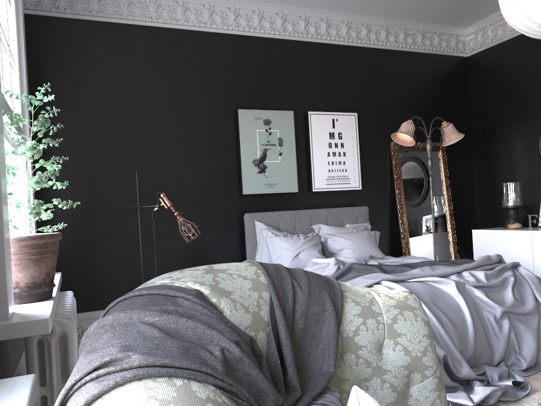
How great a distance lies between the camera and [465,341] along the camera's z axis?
3.39 meters

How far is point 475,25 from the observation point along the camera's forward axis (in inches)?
275

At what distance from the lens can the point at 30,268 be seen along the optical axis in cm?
233

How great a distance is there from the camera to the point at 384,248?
6618mm

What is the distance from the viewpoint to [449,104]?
281 inches

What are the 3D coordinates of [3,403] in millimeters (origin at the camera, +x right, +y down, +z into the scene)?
(-591, 424, 1040)

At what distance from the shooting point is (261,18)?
5913mm

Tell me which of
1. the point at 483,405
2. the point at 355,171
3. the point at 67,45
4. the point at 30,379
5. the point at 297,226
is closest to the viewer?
the point at 30,379

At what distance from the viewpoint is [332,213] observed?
6.11 meters

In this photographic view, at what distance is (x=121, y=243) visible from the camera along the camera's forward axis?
5247 mm

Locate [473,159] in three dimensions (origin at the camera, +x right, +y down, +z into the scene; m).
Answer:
(3.15, -0.82, 7.29)

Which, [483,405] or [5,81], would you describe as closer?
[5,81]

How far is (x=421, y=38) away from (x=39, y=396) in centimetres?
660

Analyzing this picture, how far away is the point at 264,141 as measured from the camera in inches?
232

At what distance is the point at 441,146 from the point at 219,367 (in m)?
6.69

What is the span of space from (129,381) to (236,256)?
497cm

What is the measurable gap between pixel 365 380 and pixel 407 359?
0.60 ft

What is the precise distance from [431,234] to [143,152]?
163 inches

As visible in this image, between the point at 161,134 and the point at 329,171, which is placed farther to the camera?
the point at 329,171

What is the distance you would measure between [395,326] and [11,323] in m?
1.53

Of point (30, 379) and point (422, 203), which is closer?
point (30, 379)

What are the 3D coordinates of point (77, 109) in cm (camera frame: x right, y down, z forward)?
(-210, -112, 510)

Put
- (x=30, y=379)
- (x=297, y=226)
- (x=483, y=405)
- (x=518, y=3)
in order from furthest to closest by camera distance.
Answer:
(x=297, y=226) > (x=483, y=405) > (x=518, y=3) > (x=30, y=379)
